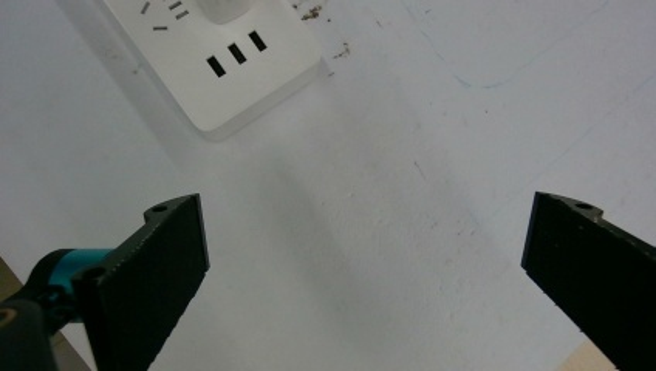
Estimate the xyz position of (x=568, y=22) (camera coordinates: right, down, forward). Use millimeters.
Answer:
(190, -128, 263)

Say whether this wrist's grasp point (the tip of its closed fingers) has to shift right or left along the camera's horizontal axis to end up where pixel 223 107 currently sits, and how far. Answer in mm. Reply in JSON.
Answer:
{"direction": "left", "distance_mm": 66}

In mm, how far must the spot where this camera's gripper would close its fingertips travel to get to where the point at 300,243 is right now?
112

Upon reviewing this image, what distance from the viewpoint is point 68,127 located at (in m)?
0.199

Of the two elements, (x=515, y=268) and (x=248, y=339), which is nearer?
(x=248, y=339)

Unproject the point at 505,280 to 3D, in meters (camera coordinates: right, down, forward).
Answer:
(0.127, 0.068, 0.239)

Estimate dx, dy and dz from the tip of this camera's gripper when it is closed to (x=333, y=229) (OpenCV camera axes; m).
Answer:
(-0.005, 0.023, 0.108)

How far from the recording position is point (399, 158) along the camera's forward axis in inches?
9.12

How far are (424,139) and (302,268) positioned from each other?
0.398ft

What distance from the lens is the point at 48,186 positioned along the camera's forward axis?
19.5 cm

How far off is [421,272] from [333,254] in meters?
0.063

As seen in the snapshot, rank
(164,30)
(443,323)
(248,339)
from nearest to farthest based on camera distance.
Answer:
(164,30), (248,339), (443,323)

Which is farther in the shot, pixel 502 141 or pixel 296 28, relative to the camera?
pixel 502 141

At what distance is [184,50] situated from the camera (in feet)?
0.606

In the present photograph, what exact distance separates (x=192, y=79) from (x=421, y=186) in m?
0.159

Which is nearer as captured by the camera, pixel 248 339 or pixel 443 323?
pixel 248 339

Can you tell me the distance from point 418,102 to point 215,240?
6.48 inches

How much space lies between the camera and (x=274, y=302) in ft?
0.695

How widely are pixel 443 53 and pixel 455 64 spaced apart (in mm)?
12

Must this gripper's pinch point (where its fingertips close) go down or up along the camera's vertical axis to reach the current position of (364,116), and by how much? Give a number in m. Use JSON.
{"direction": "up", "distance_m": 0.053}

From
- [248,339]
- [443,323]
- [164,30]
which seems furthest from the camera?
[443,323]

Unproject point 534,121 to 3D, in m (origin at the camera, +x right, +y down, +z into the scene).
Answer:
(0.156, -0.048, 0.251)

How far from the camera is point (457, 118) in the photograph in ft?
0.790

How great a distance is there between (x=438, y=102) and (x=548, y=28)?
0.114 metres

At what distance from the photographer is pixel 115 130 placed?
7.99 inches

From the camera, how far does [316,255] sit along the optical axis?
0.218 meters

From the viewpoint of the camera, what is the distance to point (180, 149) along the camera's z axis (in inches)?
8.20
